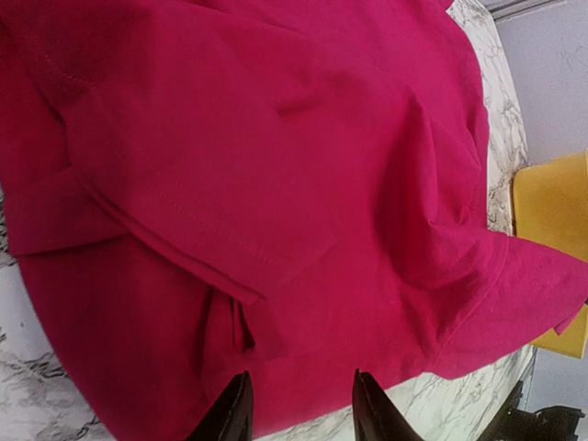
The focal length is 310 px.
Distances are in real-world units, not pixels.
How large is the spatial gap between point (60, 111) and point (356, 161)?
0.16 metres

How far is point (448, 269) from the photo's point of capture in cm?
16.3

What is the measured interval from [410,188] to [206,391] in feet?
0.53

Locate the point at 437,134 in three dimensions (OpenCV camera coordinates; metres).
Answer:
(0.108, -0.072, 0.219)

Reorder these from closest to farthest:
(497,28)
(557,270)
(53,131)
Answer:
(53,131) < (557,270) < (497,28)

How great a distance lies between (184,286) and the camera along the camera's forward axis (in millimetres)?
125

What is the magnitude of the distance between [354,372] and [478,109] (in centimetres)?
28.4

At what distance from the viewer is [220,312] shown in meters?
0.13

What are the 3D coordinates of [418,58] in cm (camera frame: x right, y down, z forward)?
(10.7, -15.1, 23.6)

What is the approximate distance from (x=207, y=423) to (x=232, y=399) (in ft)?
0.04

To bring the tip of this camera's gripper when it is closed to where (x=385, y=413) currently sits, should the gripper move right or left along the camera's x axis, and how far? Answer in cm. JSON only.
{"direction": "right", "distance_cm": 2.0}

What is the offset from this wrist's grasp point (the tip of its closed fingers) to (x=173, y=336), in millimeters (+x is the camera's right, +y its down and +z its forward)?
(-56, -5, 29)

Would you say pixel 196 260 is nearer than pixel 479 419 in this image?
Yes

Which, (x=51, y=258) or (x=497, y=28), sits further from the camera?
(x=497, y=28)

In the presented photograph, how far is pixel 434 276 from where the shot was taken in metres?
0.17

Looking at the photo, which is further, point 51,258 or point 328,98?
point 328,98

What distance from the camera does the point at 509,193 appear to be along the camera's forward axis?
1.194 ft

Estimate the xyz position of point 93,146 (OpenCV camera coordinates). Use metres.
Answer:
(-0.076, -0.029, 0.094)

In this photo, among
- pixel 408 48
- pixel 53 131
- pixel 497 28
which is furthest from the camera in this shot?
pixel 497 28

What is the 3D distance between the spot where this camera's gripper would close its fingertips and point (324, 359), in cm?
7.2

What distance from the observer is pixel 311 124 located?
0.17 m

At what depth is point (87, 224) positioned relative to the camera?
0.318ft

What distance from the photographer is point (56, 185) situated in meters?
0.09

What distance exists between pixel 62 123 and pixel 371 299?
0.608ft

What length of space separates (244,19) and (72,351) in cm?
17.7

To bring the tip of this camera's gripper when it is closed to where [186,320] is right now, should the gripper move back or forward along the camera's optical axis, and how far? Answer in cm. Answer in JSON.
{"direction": "forward", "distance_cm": 3.3}

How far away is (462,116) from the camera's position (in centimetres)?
26.7
